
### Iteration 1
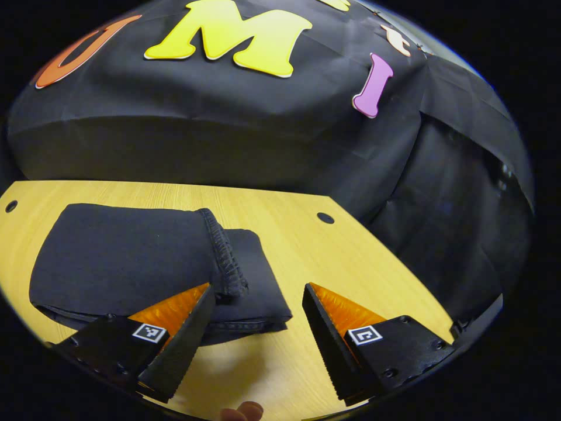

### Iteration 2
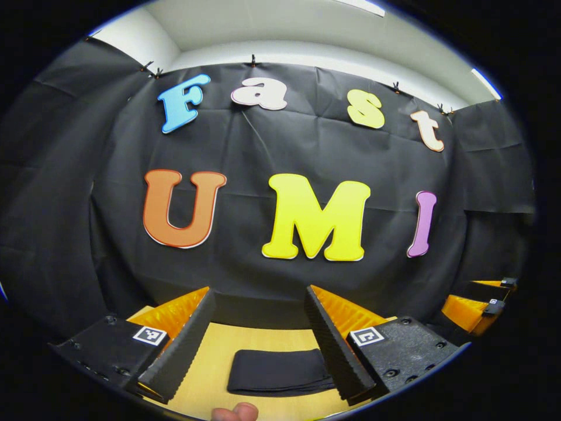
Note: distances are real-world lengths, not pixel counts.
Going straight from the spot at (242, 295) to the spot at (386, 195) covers 24.3 inches.
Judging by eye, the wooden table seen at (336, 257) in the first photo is 14.3 inches from the camera.
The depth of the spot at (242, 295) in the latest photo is 20.7 inches.
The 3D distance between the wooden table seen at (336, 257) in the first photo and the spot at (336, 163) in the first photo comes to 13.6 inches.
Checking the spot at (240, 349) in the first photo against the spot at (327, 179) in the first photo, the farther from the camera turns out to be the spot at (327, 179) in the first photo.
